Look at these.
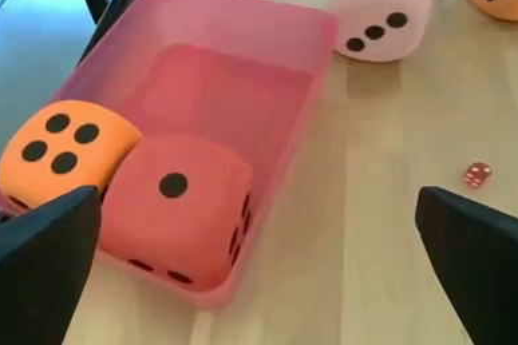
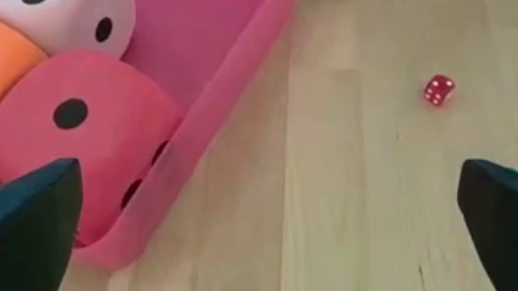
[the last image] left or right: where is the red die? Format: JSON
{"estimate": "left"}
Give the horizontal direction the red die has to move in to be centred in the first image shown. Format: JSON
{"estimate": "right"}
